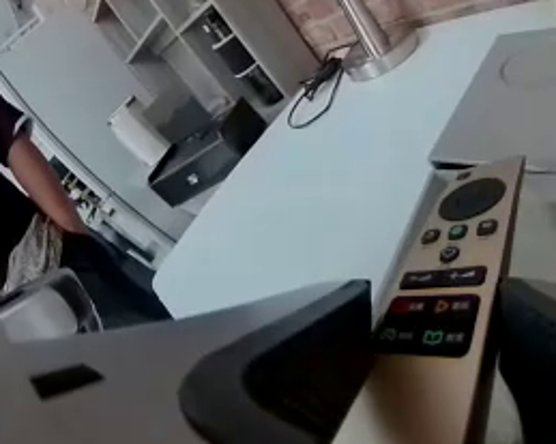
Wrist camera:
**Let me know the depth of point <278, 108>. (in cm)**
around 75.1 cm

**is the remote control @ <436, 331> further away than 16 cm from cam**
no

**Using depth, how far is point <278, 74> from the remote control @ <436, 331> in cm?**
around 72.4 cm

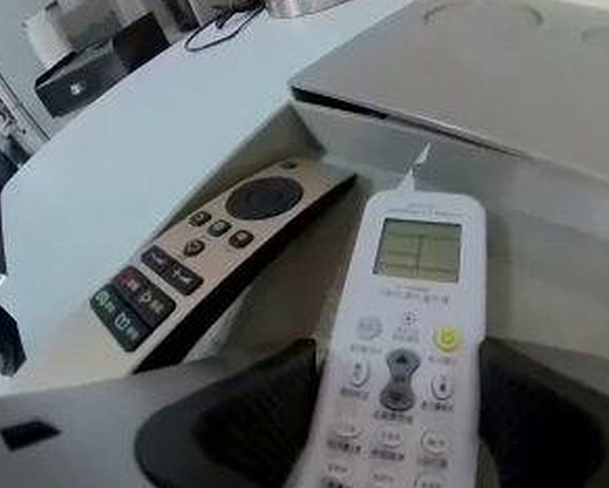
**Let me know the depth of point <361, 47>. (in cm)**
around 16.7 cm

**is point <545, 313> further away than 20 cm from cam**
no

**Using depth, how far is point <545, 313> from point <432, 53> in cm?**
around 14.3 cm

